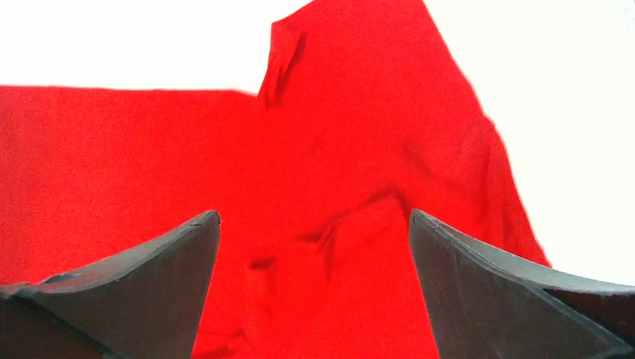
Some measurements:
The left/right displacement of the red t-shirt at (359, 134) relative to the tool tip is 0.040 meters right.
In this image, the depth of the red t-shirt at (359, 134) is roughly 0.286 meters.
